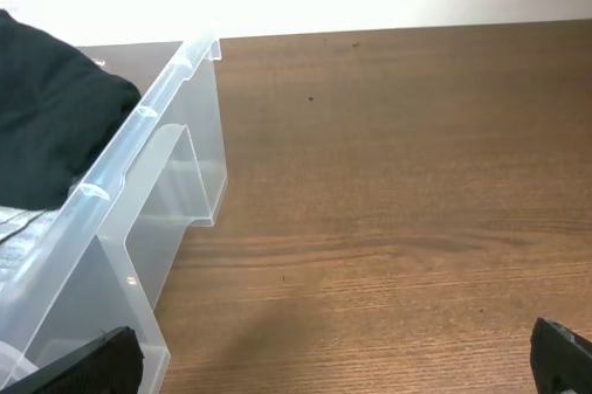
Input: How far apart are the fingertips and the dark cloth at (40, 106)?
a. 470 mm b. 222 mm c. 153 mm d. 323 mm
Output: b
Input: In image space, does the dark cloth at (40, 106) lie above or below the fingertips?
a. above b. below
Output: a
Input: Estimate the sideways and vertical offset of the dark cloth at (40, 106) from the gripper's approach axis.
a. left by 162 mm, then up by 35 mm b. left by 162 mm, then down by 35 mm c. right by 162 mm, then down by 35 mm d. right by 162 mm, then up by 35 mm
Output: a
